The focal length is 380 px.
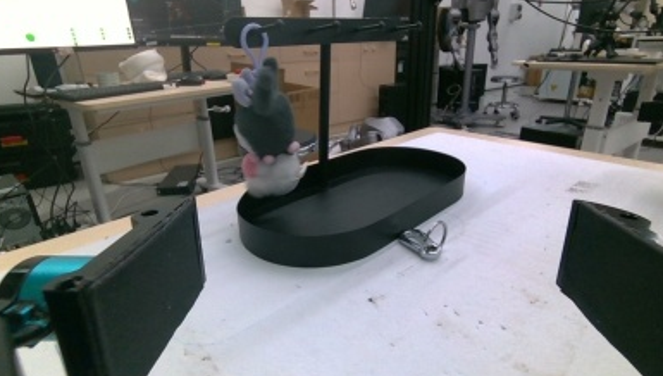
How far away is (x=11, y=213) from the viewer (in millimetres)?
1326

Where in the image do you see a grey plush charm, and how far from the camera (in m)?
(266, 130), 0.337 m

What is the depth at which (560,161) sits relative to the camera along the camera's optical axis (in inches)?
21.90

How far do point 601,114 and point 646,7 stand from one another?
0.489 meters

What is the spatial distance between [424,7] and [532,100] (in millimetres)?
3449

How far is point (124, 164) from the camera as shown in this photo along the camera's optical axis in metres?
1.762

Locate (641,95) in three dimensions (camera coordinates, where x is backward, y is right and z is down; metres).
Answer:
(-2.196, 1.880, -0.559)

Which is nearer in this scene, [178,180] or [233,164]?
[178,180]

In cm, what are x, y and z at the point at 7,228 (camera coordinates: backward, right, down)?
(-132.2, -112.3, 14.1)

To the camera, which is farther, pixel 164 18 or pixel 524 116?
pixel 524 116

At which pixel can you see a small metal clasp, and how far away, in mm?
[424, 240], 333 mm

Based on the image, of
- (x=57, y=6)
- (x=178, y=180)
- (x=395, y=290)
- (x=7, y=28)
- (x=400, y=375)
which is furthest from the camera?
(x=178, y=180)

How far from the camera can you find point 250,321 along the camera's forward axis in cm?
25.0

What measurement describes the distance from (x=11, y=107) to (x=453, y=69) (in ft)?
11.102

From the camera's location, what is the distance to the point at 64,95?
126.2 centimetres

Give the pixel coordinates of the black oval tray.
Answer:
(383, 213)

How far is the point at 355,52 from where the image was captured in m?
3.255

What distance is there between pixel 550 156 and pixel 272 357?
54.9cm

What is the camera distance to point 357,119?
135.93 inches

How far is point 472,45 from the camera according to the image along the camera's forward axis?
3.427 meters
